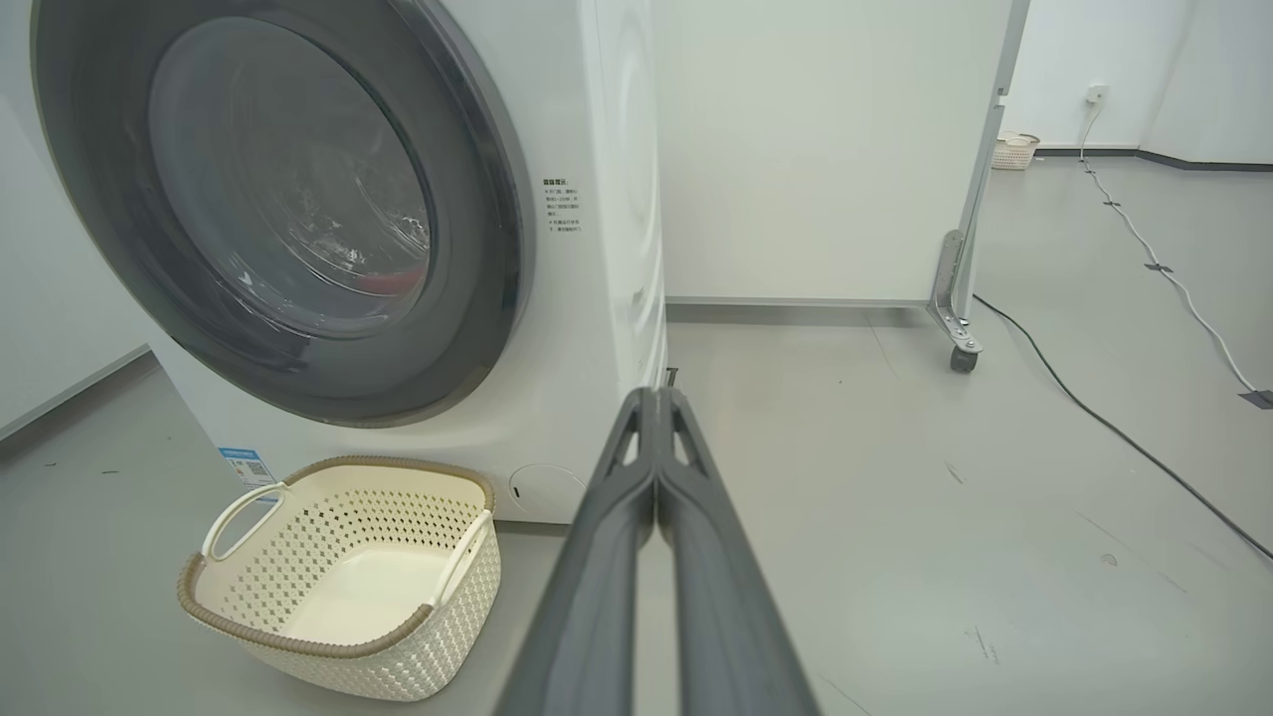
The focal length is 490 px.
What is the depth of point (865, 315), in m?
1.098
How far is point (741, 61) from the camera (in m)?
0.791
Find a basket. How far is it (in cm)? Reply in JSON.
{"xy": [351, 588], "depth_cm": 60.3}
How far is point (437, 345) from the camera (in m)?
0.464
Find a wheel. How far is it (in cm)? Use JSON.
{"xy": [961, 359], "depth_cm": 85.9}
